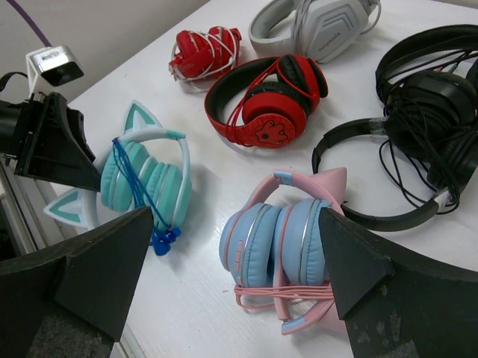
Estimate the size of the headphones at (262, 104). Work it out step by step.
True size ~ 16.1 cm
Edge pixels: (216, 128), (323, 75)
Size in pixels = sqrt((323 - 216)**2 + (128 - 75)**2) = 119 px
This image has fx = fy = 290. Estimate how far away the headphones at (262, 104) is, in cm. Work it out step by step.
Depth = focal length * true size / size in pixels = 290 * 16.1 / 119 = 39.2 cm
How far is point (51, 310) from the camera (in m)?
0.074
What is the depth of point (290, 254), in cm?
26.6
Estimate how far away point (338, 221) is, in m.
0.121
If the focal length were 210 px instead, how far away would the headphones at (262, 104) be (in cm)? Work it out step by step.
Depth = focal length * true size / size in pixels = 210 * 16.1 / 119 = 28.4 cm
